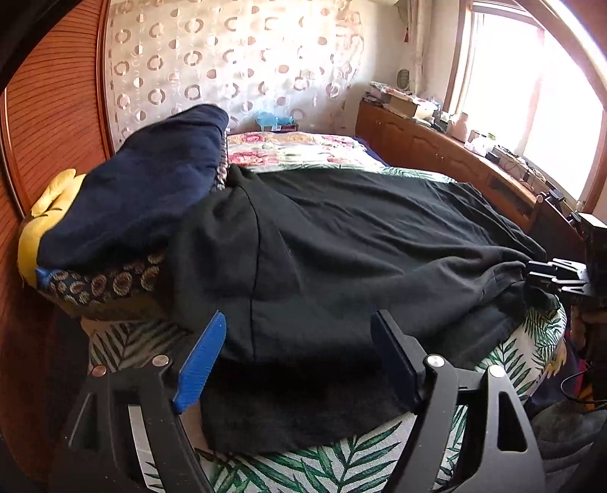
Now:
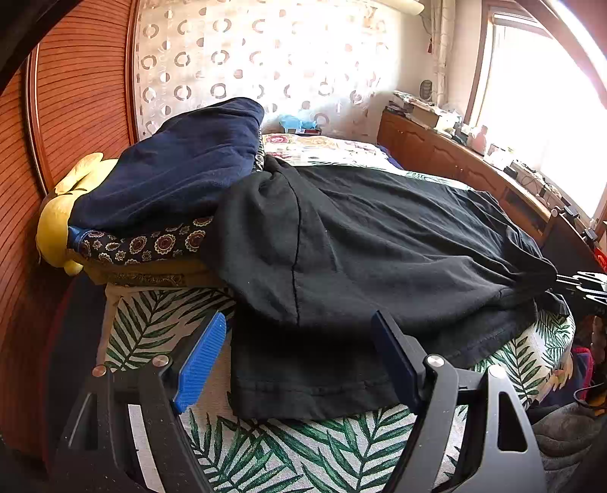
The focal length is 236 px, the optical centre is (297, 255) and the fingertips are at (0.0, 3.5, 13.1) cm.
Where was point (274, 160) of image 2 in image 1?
[238, 171]
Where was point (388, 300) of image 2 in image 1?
[359, 318]
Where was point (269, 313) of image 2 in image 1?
[223, 353]
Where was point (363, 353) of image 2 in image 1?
[334, 382]
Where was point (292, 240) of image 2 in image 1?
[250, 267]
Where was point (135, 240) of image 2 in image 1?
[96, 280]
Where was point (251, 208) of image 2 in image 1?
[203, 239]
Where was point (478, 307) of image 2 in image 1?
[461, 314]
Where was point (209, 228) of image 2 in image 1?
[162, 265]
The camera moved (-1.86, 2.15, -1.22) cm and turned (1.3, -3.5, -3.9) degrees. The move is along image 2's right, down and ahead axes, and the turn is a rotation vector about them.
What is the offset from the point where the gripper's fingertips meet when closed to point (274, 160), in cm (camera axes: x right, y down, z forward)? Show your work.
Match in image 1: (238, 171)
Lens distortion: too large to triangulate
Estimated depth ≈ 27.9 cm
Right of the camera ≈ -3.0 cm
Down from the camera ≈ -12.0 cm
Offset = (right, down, depth) - fingertips = (-3.0, -12.0, 27.9) - (0.0, 3.5, 13.1) = (-3.0, -15.5, 14.8) cm
Would closing now pinch that exact spot? no
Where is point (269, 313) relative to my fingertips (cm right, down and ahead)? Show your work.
Match in image 1: (223, 353)
Lens distortion: too large to triangulate
Estimated depth ≈ 13.1 cm
Right of the camera = (x - centre x) × depth / focal length = (269 - 297) × 13.1 / 236 = -1.6 cm
Down from the camera = (y - centre y) × depth / focal length = (313 - 255) × 13.1 / 236 = 3.2 cm
Offset = (right, down, depth) - fingertips = (-1.6, 3.2, 13.1) - (0.0, 3.5, 13.1) = (-1.6, -0.3, 0.0) cm
Would closing now pinch that exact spot? yes
